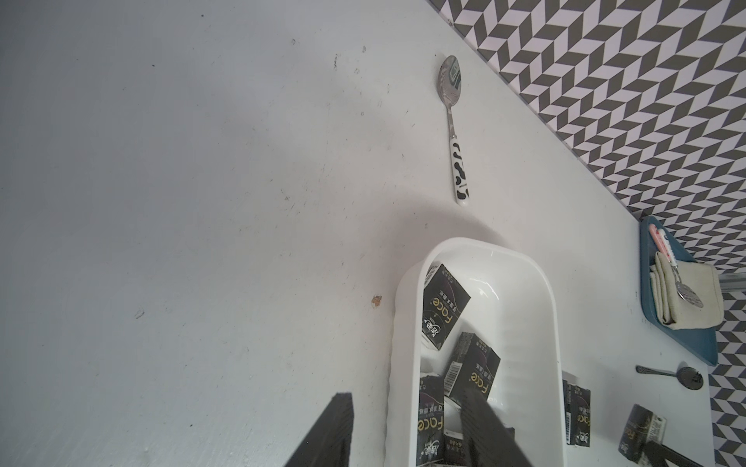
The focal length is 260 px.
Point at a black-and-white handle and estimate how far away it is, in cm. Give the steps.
Position in the image: (457, 162)
Edges: (453, 136), (463, 205)
Apparent size = sqrt((463 - 453)**2 + (205 - 136)**2) = 70 px
Real size ~ 9.1 cm
Depth = focal length * real size / apparent size = 260 * 9.1 / 70 = 33.8 cm
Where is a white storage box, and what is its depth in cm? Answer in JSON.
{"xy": [509, 313], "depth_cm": 30.7}
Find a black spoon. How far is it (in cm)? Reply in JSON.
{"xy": [687, 375], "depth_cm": 52.7}
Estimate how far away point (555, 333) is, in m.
0.263
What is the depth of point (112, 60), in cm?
19.6
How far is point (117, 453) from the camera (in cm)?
15.9
